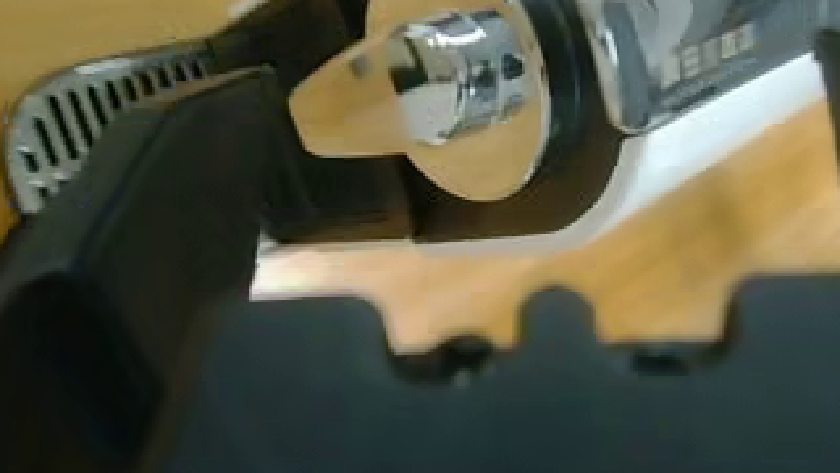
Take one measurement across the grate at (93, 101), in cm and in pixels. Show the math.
Physical size ≈ 6.3 cm
Edges: (6, 172), (162, 47)
Apparent size = √((162 − 6)² + (172 − 47)²) = 200 px
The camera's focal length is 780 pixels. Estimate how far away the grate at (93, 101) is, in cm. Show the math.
Distance = focal length × physical size / apparent size = 780 × 6.3 / 200 = 24.6 cm
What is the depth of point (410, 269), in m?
0.367
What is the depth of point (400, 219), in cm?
22.9
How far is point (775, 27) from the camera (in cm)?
20.1
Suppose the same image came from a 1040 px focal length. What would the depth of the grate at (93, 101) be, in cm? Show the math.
Distance = focal length × physical size / apparent size = 1040 × 6.3 / 200 = 32.8 cm
